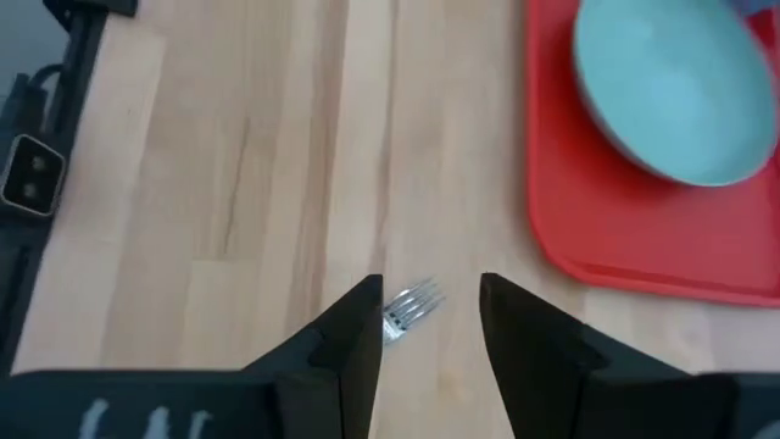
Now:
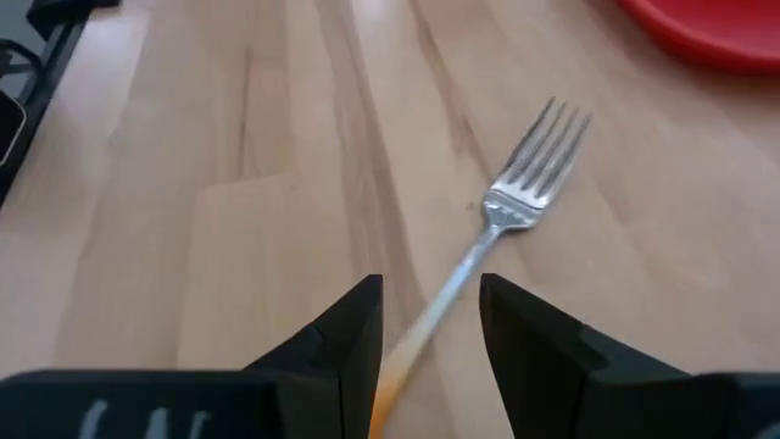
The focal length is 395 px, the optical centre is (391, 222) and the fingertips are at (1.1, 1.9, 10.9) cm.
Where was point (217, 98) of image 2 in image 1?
[215, 172]
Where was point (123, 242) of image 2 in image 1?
[141, 288]
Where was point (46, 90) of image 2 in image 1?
[74, 114]
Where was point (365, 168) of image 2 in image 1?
[308, 273]
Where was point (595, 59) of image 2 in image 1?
[491, 225]
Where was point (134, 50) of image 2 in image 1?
[149, 91]
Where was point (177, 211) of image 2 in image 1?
[178, 273]
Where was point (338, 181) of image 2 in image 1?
[288, 280]
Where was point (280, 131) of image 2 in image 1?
[258, 222]
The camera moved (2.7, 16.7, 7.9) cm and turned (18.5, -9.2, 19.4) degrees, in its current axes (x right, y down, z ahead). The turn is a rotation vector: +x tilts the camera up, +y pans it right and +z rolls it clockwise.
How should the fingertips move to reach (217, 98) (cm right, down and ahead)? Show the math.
Same point in image 1: (215, 172)
Lens distortion: small
Corrected for the turn = (215, 172) rotated by (-18.5, 9.2, -19.4) degrees = (296, 348)
Disparity in y = 348 − 98 = 250 px
Pixels from centre = 348 − 222 = 126 px
Depth = (focal length × move down − pixels from centre × move ahead) / disparity = (395 × 16.7 − 126 × 7.9) / 250 = (6596.5 − 995.4) / 250 = 5601.1 / 250 = 22.4 cm
Right of the camera = (x − centre x) × depth / focal length = (217 − 391) × 22.4 / 395 = -9.9 cm
Down from the camera = (y − centre y) × depth / focal length = (98 − 222) × 22.4 / 395 = -7.0 cm
From the fingertips = (right, down, depth) − fingertips = (-9.9, -7.0, 22.4) − (1.1, 1.9, 10.9) = (-11.0, -8.9, 11.5) cm
Is that point where the fingertips would close? no
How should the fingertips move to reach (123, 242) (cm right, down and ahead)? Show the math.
Same point in image 1: (141, 288)
Lens distortion: small
Corrected for the turn = (141, 288) rotated by (-18.5, 9.2, -19.4) degrees = (252, 496)
Disparity in y = 496 − 242 = 254 px
Pixels from centre = 496 − 222 = 274 px
Depth = (focal length × move down − pixels from centre × move ahead) / disparity = (395 × 16.7 − 274 × 7.9) / 254 = (6596.5 − 2164.6) / 254 = 4431.9 / 254 = 17.4 cm
Right of the camera = (x − centre x) × depth / focal length = (123 − 391) × 17.4 / 395 = -11.8 cm
Down from the camera = (y − centre y) × depth / focal length = (242 − 222) × 17.4 / 395 = 0.9 cm
From the fingertips = (right, down, depth) − fingertips = (-11.8, 0.9, 17.4) − (1.1, 1.9, 10.9) = (-12.9, -1.0, 6.5) cm
Is that point where the fingertips would close? no
